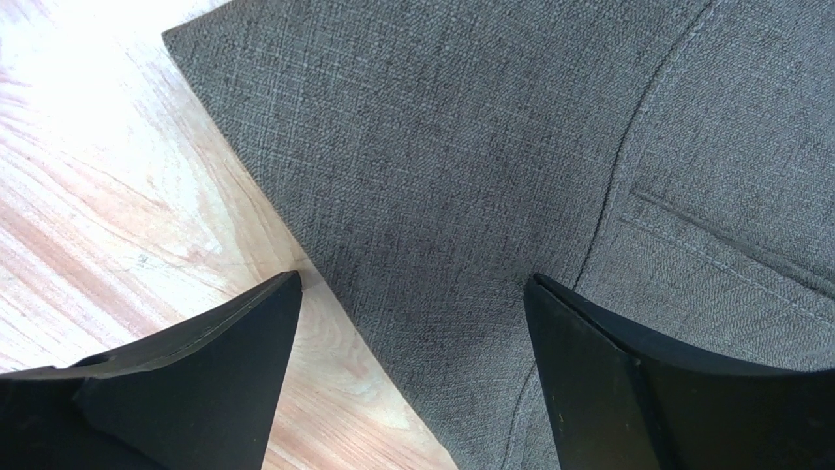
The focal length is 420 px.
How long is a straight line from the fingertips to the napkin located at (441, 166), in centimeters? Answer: 4.3 cm
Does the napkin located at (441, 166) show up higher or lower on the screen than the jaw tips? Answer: higher
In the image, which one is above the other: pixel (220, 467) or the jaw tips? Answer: the jaw tips
